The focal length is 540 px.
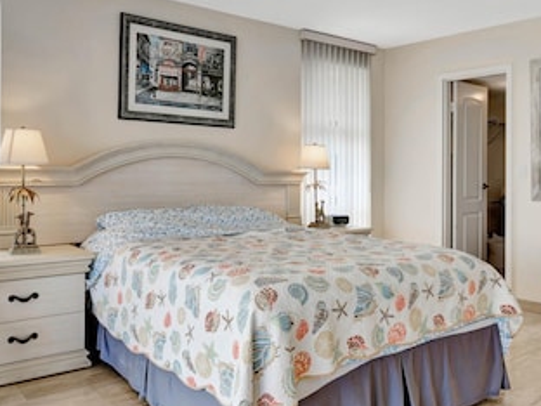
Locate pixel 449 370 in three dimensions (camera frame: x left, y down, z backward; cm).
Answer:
(-85, 79, -260)

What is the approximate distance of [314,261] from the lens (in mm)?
2512

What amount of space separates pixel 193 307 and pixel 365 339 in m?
0.71

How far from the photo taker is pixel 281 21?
4517 mm

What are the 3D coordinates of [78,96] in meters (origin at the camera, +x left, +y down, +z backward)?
(1.31, -0.73, -3.61)

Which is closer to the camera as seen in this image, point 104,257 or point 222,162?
point 104,257

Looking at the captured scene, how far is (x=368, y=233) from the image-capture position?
480 centimetres

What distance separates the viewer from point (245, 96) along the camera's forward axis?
4459mm

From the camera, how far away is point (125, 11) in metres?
3.77

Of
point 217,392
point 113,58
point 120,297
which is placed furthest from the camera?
point 113,58

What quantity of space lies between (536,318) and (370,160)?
6.79 feet

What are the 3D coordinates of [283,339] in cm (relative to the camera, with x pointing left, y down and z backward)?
(-4, 47, -190)

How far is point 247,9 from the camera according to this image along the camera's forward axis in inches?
165

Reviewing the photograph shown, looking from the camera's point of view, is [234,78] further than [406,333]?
Yes

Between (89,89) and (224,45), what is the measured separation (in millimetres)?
1181

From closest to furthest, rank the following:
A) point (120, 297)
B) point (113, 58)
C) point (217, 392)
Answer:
point (217, 392) < point (120, 297) < point (113, 58)

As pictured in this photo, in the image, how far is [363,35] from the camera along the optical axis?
501cm

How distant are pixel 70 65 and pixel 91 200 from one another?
3.03ft

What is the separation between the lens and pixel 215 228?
3568 millimetres

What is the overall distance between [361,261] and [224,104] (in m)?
2.24

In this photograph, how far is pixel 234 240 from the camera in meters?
3.31

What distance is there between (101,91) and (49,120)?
42 centimetres
